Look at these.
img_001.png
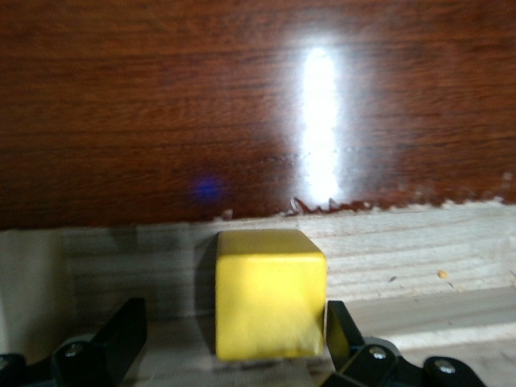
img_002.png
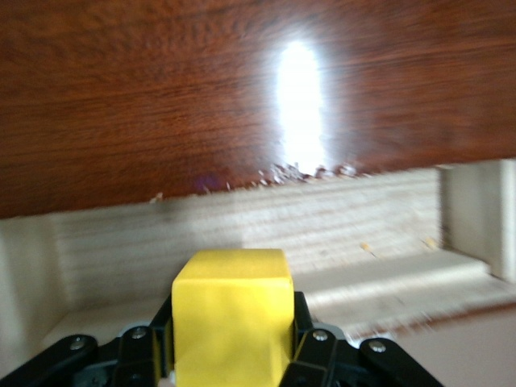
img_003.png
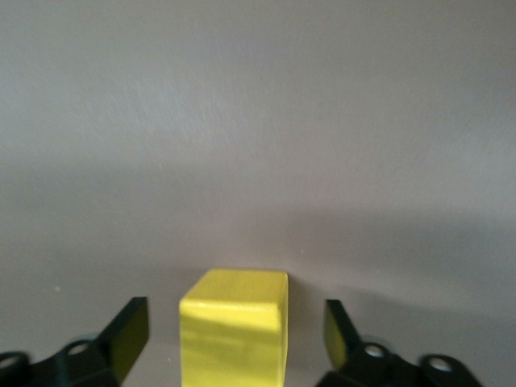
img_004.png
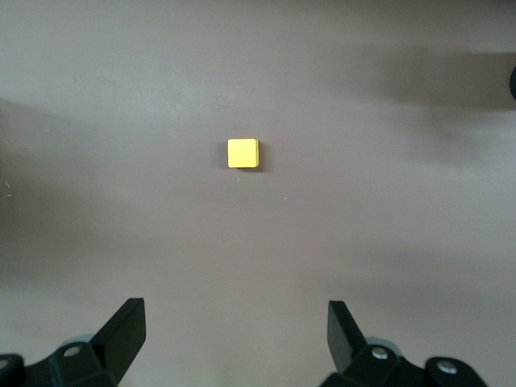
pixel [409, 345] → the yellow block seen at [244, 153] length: 0.50 m.
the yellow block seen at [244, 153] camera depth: 0.55 m.
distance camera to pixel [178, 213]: 0.63 m.
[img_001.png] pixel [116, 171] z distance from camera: 0.09 m.
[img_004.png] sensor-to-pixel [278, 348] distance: 0.65 m.
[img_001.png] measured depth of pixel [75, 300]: 0.18 m.
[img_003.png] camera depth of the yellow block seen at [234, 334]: 0.14 m.
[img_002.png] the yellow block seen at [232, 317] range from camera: 0.13 m.
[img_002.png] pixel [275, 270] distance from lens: 0.14 m.
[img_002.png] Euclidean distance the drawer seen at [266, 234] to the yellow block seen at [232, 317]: 0.11 m.
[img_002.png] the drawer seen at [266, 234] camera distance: 0.24 m.
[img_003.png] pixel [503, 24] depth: 0.16 m.
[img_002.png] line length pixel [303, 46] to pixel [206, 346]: 0.14 m.
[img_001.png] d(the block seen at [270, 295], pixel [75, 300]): 0.12 m.
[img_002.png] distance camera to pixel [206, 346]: 0.13 m.
